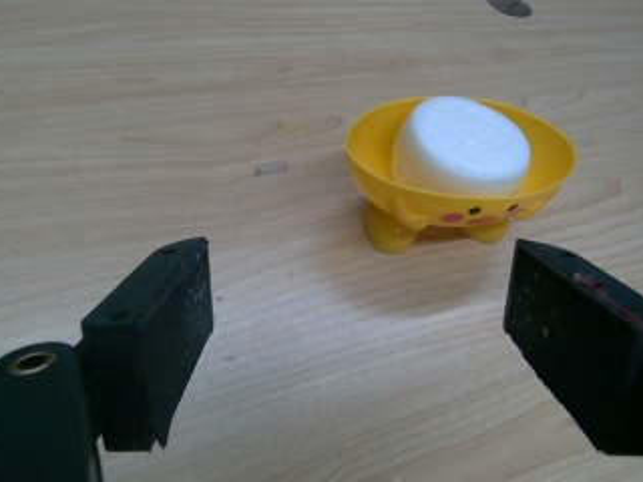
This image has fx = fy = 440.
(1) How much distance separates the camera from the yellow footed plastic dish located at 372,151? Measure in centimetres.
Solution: 23.0 centimetres, roughly.
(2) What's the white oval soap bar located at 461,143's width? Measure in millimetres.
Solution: About 63 millimetres across.
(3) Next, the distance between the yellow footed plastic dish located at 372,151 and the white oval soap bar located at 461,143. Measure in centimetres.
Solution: Roughly 4.5 centimetres.
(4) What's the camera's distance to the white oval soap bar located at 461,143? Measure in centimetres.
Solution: Its depth is about 20.8 centimetres.
